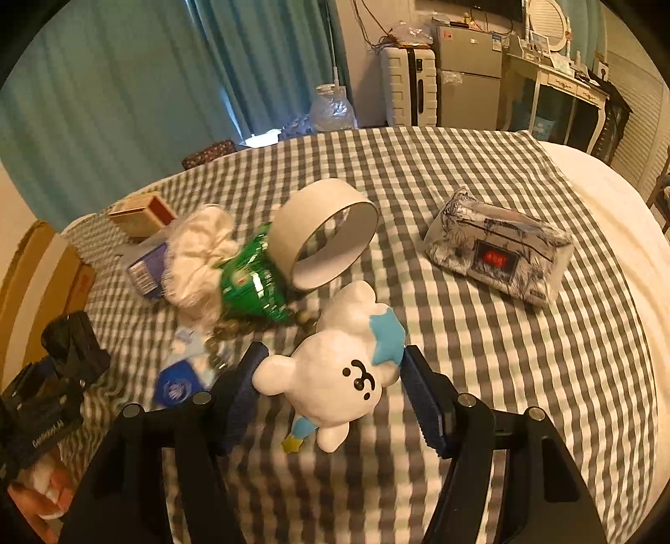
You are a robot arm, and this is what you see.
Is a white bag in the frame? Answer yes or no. Yes
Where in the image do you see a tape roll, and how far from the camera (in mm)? column 327, row 239, 212 millimetres
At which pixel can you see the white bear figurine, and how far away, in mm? column 335, row 368, 87 millimetres
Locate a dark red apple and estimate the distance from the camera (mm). Dark red apple not found
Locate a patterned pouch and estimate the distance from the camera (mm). column 498, row 255, 157 millimetres
